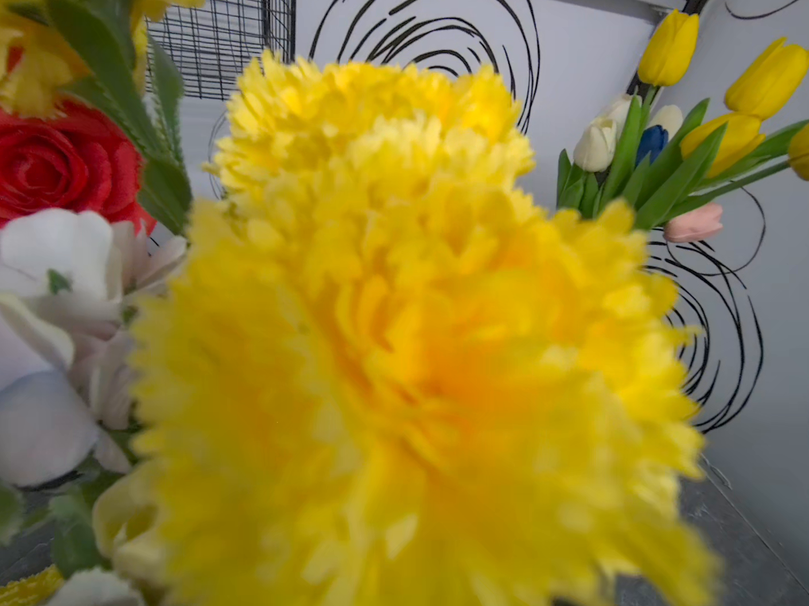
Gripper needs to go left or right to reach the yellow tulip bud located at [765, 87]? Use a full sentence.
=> From the hand's current position, the yellow tulip bud located at [765, 87] is to the right.
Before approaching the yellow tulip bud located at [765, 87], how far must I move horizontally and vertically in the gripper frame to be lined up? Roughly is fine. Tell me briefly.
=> Shift 25 cm right and 10 cm up.
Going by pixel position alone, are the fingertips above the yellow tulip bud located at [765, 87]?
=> No.
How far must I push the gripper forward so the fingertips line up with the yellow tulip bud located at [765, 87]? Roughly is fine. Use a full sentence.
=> Only counting the approach direction, the yellow tulip bud located at [765, 87] is forward of the fingertip plane by 24 cm.
